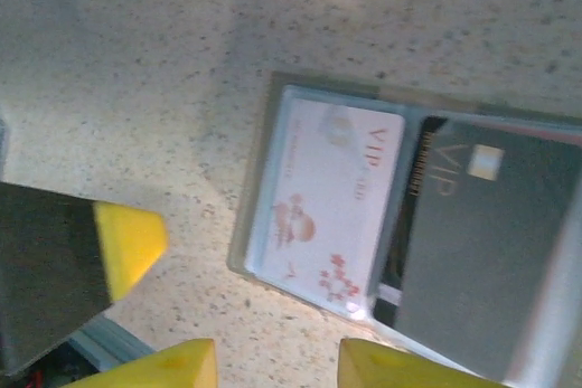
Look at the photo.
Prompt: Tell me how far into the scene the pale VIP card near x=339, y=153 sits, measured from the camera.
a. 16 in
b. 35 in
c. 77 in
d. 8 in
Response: d.

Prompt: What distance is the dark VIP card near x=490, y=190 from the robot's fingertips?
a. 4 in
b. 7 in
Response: a.

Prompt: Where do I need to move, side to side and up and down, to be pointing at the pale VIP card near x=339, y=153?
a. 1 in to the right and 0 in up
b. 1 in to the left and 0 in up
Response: a.

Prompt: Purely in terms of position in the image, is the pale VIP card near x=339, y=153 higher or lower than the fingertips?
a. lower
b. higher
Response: b.

